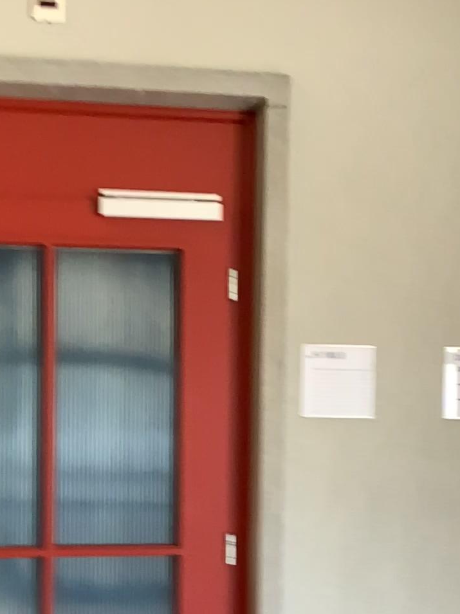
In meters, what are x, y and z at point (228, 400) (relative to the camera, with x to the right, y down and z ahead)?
(0.00, 0.27, 3.02)

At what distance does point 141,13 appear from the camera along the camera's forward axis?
3.01 meters

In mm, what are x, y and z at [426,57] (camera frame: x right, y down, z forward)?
(575, -726, 3110)

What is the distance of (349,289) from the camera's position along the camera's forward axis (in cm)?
302

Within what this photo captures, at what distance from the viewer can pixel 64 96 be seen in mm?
2966

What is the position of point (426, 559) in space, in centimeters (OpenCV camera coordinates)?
(58, 74, 300)

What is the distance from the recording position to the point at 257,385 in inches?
118

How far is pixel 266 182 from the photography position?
3032 millimetres

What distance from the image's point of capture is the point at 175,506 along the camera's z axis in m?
3.00

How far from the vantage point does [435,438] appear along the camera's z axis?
9.95ft

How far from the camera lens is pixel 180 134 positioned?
121 inches

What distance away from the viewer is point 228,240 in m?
3.07
